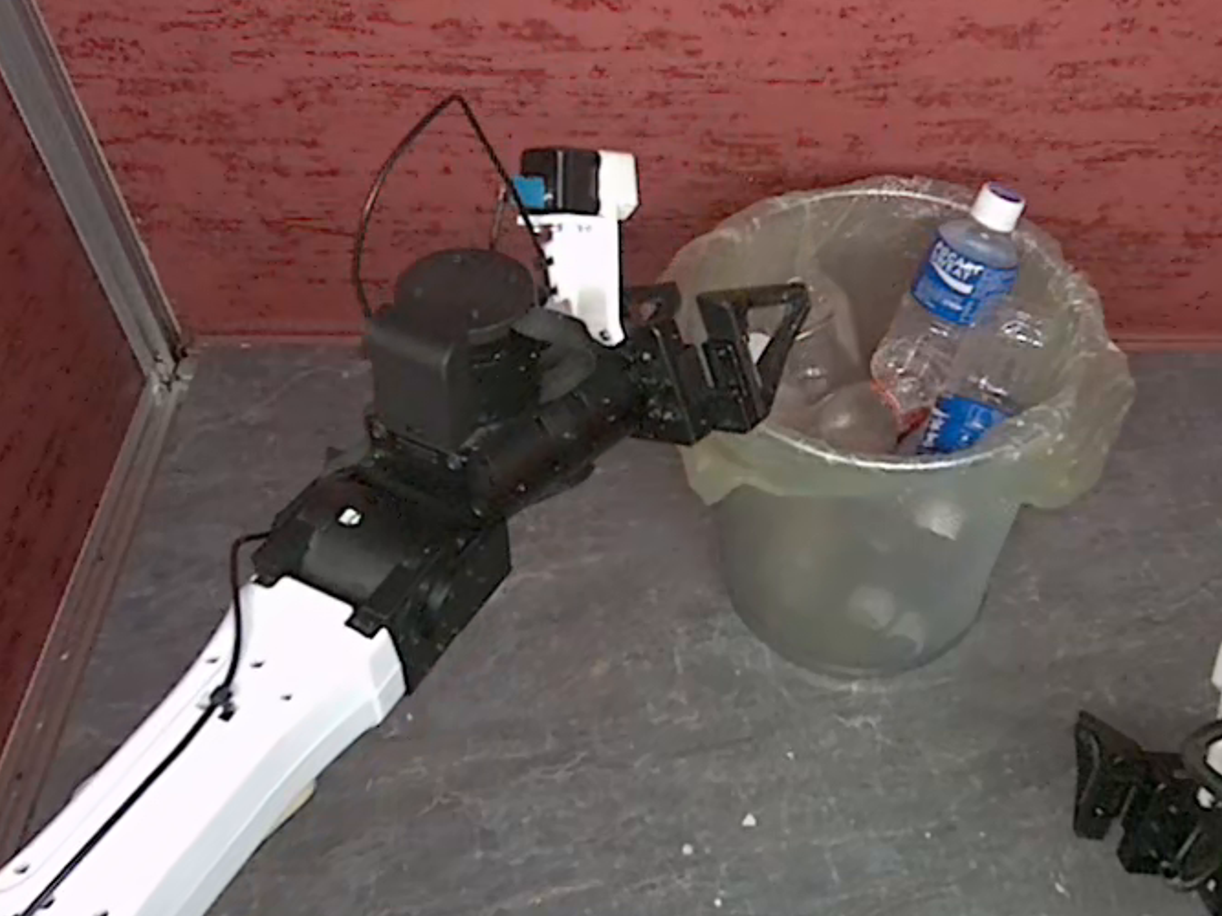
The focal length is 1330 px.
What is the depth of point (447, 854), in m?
0.934
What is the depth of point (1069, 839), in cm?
93.9
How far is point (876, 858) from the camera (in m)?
0.931
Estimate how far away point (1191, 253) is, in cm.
118.2
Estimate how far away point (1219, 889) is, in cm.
69.4
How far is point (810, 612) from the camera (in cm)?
95.8
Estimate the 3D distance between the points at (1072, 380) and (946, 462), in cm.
11.0
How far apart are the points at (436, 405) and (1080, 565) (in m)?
0.700
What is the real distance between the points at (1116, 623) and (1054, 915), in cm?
24.8
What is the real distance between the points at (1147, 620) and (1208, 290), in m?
0.336
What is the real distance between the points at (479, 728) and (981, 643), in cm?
39.3
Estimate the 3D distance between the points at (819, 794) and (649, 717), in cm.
14.1
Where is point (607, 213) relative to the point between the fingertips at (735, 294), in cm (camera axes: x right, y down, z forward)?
-6.0, -2.6, -8.8
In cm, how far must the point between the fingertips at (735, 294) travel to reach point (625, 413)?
11.6
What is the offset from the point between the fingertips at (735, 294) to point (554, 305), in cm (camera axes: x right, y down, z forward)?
-8.5, 1.7, -8.7
